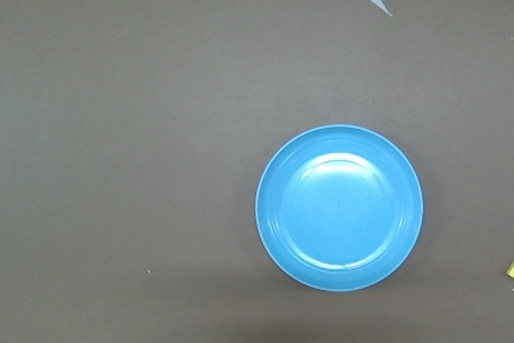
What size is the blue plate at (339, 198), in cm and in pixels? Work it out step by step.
Real size: about 19.7 cm
Edges: (255, 207), (422, 207)
Size in pixels = 422 - 255 = 167 px
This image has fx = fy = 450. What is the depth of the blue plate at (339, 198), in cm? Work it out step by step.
Distance from the camera = focal length * real size / size in pixels = 450 * 19.7 / 167 = 53.1 cm
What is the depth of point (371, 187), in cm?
54.2
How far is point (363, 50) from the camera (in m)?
0.530
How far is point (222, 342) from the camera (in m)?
0.567
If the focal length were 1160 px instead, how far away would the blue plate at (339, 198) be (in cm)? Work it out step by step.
Distance from the camera = focal length * real size / size in pixels = 1160 * 19.7 / 167 = 136.8 cm
